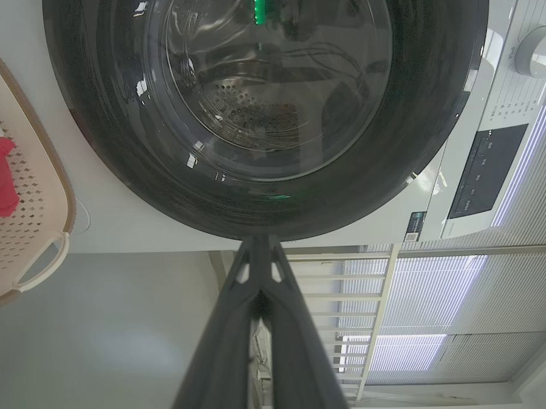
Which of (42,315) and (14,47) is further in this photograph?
(42,315)

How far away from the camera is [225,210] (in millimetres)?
482

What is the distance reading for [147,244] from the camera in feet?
1.646

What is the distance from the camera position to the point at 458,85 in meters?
0.328

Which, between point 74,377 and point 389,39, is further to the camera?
point 74,377

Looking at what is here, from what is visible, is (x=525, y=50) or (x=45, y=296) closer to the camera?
(x=525, y=50)

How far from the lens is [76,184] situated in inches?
18.00

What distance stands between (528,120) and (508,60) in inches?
3.49

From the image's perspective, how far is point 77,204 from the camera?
18.70 inches

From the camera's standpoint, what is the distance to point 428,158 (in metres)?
0.374

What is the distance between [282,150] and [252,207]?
10.4 centimetres

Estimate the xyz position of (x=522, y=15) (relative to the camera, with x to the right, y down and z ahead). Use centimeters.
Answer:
(28.6, -21.8, 33.5)

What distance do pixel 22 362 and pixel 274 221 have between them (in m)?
0.560

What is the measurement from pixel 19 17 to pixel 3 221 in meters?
0.304

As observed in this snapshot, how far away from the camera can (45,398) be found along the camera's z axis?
56.7 cm

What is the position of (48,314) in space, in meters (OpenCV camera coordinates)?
(-0.477, 0.234, 0.580)

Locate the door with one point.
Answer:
(113, 134)

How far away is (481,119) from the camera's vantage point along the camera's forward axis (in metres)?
0.385
